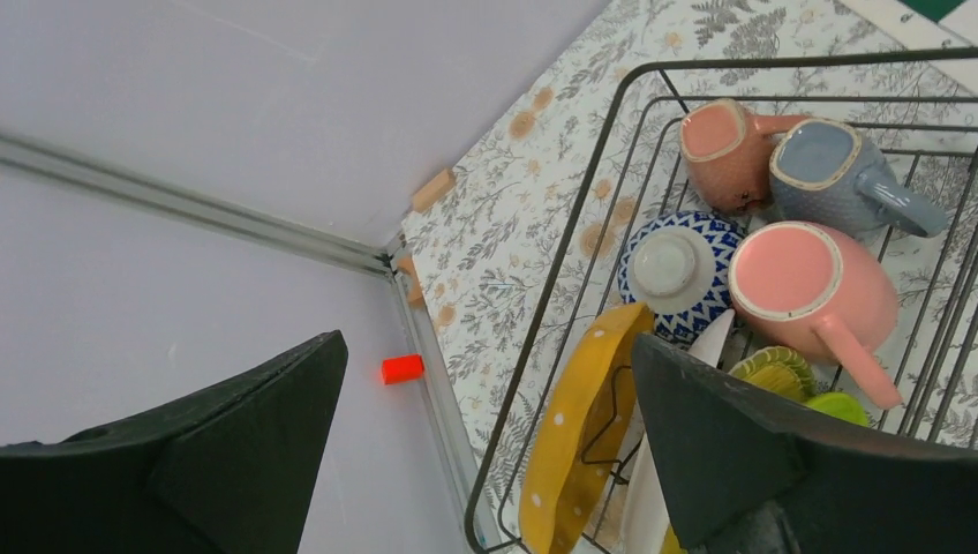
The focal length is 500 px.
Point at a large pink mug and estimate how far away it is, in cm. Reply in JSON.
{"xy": [807, 283], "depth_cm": 26.3}
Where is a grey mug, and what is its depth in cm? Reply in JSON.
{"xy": [830, 174], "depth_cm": 28.2}
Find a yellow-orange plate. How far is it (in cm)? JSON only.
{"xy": [582, 427], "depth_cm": 26.5}
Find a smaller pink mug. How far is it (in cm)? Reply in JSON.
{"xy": [724, 147], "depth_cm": 32.7}
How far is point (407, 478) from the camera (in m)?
0.591
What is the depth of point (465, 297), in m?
0.619
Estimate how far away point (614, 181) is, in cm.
51.1
